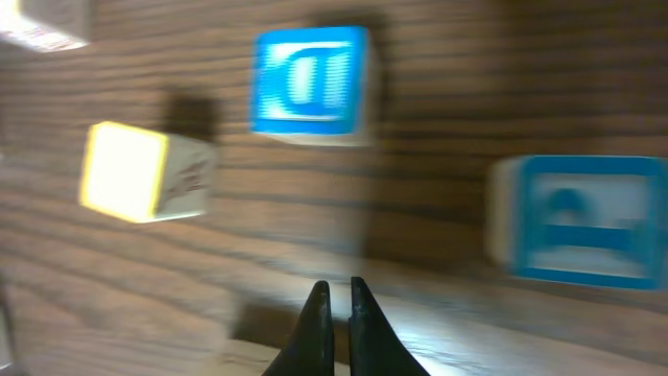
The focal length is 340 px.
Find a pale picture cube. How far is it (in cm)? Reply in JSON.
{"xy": [149, 167], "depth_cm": 11.2}
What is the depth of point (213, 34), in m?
0.140
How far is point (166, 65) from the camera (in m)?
0.147
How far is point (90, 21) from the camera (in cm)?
15.8
